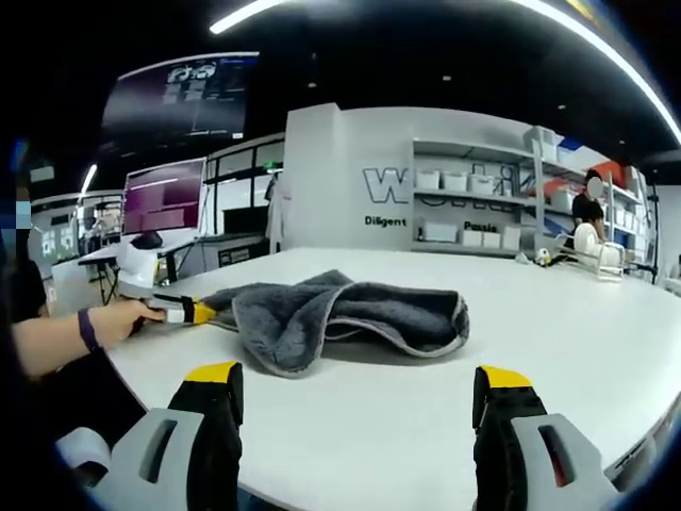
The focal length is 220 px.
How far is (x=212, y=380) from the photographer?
0.246 ft

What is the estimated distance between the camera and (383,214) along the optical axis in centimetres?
284.4

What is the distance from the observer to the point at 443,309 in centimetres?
28.2

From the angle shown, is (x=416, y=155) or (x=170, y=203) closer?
(x=170, y=203)

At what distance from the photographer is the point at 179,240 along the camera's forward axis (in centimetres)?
45.3

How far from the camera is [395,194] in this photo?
9.066 ft

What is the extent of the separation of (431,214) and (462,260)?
190.1 centimetres

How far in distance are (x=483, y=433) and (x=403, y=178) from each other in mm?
2962

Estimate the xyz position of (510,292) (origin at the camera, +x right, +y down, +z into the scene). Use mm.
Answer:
(417, 71, 494)

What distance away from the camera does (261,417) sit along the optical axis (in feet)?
0.493

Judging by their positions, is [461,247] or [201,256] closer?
[201,256]

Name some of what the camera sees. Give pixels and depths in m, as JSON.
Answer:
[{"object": "towel", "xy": [341, 316], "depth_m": 0.259}]

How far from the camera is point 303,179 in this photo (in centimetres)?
277.3

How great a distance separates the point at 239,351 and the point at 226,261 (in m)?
2.268

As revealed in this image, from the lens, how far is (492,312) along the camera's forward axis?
376mm

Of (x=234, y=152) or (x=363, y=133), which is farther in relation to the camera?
(x=234, y=152)

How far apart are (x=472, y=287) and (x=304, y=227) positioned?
2.609m

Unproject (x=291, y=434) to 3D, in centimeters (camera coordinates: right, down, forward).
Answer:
(-5.0, 13.5, 13.7)
